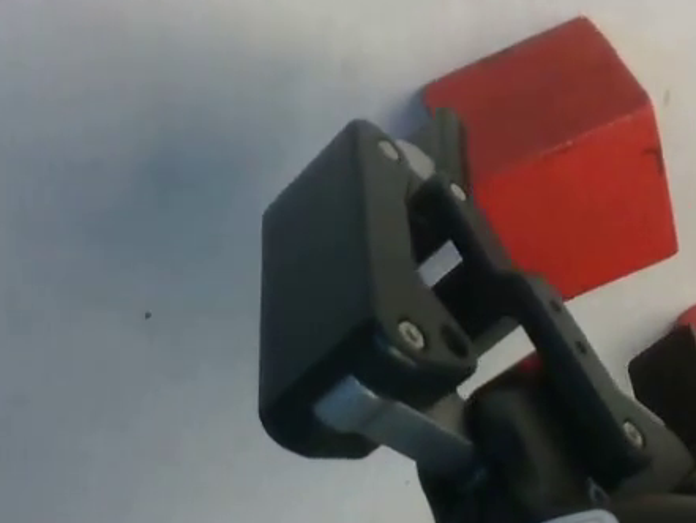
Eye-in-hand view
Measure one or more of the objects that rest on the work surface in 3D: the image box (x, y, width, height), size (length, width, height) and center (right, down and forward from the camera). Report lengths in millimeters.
- red cube: [425, 17, 252, 282]; [49, 46, 51]; [55, -27, 264] mm

